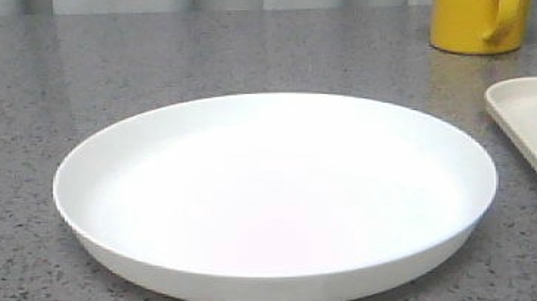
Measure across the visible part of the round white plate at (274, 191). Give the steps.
Actual size ≈ 17.0 cm
Edge pixels: (53, 201), (493, 201)
Size in pixels = 493 − 53 = 440 px
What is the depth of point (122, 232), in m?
0.30
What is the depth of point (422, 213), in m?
0.30
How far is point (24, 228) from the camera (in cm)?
31.3
